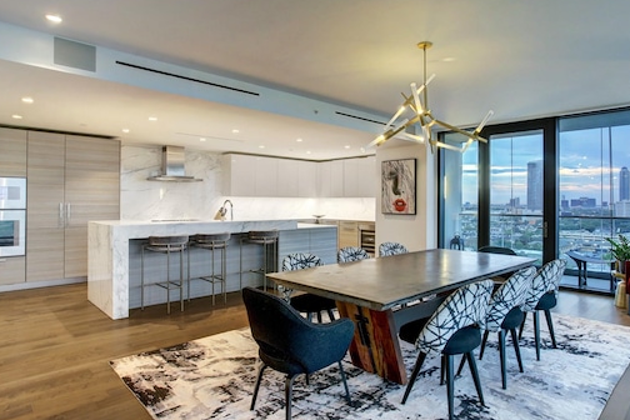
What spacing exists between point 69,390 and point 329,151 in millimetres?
5990

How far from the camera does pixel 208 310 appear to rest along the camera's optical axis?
4905mm

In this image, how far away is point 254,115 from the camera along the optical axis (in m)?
4.81

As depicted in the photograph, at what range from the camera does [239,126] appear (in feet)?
18.1

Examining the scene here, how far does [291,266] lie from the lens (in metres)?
3.55

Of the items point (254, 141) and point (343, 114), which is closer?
point (343, 114)

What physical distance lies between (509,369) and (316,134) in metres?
4.11

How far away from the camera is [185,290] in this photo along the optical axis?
5400 millimetres

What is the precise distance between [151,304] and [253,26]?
12.2ft

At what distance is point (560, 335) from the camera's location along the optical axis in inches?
146

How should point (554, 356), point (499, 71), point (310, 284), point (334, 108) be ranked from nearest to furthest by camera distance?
point (310, 284), point (554, 356), point (499, 71), point (334, 108)

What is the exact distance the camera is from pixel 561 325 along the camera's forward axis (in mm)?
3995

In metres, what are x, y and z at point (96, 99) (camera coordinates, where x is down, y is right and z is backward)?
(-1.15, -2.24, -4.26)

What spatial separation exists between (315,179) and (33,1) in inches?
278

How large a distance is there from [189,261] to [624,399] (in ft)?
15.7

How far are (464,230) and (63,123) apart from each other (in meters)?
6.29

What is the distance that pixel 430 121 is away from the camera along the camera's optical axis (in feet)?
10.5

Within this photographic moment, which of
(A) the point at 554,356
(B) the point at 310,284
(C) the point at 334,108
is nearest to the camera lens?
(B) the point at 310,284

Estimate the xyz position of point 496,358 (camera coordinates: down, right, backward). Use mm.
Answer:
(1270, 1563, -3241)

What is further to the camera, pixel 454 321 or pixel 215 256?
pixel 215 256

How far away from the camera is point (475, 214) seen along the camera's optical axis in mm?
6436

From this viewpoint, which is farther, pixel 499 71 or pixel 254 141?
pixel 254 141

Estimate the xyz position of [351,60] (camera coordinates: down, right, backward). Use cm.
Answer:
(-139, 35, -361)
